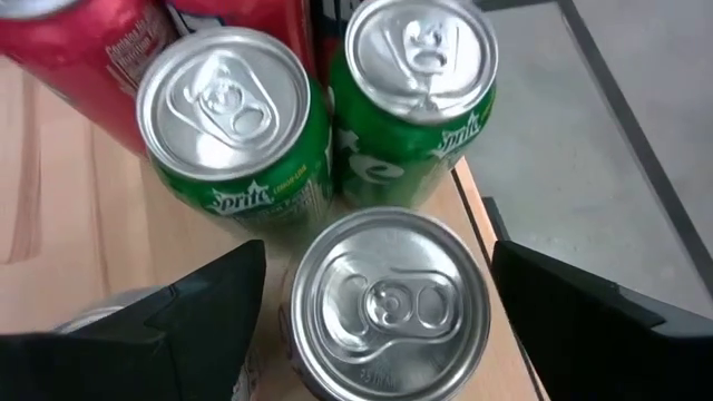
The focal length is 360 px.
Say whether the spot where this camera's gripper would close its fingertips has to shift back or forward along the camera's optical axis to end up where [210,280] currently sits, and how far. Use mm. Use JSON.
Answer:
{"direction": "back", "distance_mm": 31}

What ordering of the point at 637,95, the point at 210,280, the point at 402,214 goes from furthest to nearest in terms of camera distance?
1. the point at 637,95
2. the point at 402,214
3. the point at 210,280

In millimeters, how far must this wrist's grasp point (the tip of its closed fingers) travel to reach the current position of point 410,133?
42

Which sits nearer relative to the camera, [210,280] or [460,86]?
[210,280]

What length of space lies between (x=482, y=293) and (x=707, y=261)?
5.381ft

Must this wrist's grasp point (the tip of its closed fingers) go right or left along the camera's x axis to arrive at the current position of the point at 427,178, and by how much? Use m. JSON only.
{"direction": "right", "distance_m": 0.020}

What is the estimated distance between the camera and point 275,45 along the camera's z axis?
4.74 inches

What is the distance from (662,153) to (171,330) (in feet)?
5.802

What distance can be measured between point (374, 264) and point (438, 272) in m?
0.018

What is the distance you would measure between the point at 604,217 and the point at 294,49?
4.690ft

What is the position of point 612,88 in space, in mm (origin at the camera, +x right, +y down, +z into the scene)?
(1032, -438, 1434)

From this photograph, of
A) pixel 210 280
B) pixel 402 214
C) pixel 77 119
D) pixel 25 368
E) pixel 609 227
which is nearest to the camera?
pixel 25 368

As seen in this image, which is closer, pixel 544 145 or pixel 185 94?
pixel 185 94

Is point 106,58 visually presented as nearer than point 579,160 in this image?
Yes

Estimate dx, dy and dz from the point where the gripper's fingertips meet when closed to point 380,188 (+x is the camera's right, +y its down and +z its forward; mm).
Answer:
(1, -23, 54)

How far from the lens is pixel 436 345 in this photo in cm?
9.7

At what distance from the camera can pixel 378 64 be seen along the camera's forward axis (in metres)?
0.119

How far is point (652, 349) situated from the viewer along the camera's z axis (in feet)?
0.189

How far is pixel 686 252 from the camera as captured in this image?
123.7cm

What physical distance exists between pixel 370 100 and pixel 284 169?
3.5cm

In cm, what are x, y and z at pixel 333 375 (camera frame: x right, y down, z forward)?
(-0.5, 4.5, 9.1)

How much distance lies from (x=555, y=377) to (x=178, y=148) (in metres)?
0.117

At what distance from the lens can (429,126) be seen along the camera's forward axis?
11.8 centimetres

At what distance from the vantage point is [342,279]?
10.2 cm

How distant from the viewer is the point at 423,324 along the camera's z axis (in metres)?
0.098

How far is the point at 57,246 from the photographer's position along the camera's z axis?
35.9cm

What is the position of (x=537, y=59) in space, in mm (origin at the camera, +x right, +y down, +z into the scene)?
(749, -565, 1468)
